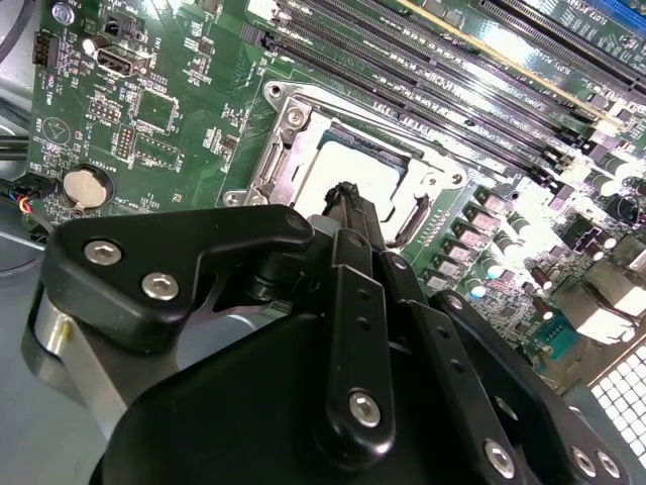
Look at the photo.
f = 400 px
Question: distance camera the spot at (506, 152)
A. 18.6 centimetres
B. 6.8 centimetres
C. 30.7 centimetres
D. 11.3 centimetres
Answer: A

Question: What is the distance between the camera and the spot at (554, 41)?
A. 3.9 centimetres
B. 7.9 centimetres
C. 16.0 centimetres
Answer: C

Question: please estimate depth for the spot at (139, 100)
A. 17.6 centimetres
B. 36.7 centimetres
Answer: A

Question: Compute the depth of the spot at (372, 175) in camera coordinates.
A. 11.3 centimetres
B. 18.4 centimetres
Answer: B

